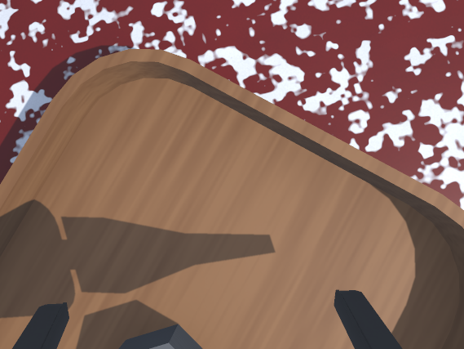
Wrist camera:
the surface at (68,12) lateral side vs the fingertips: left
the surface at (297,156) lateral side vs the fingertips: right
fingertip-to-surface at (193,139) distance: 6.7 centimetres
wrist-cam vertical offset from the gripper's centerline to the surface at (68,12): up: 8.7 centimetres
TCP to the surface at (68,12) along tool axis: 9.3 centimetres
